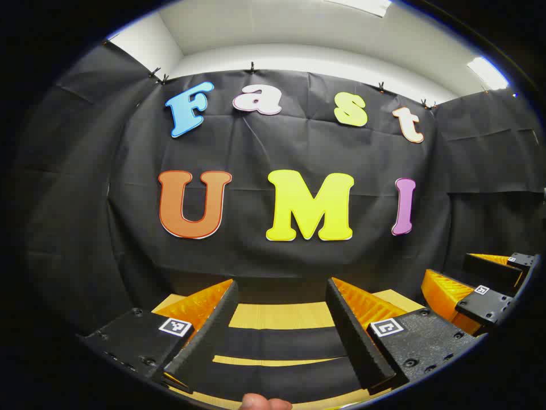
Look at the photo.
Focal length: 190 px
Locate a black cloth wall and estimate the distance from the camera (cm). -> <294, 256>, 66.8 centimetres
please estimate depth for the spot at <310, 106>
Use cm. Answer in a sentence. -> The spot at <310, 106> appears at a camera distance of 70.5 centimetres.
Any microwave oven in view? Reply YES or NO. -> NO
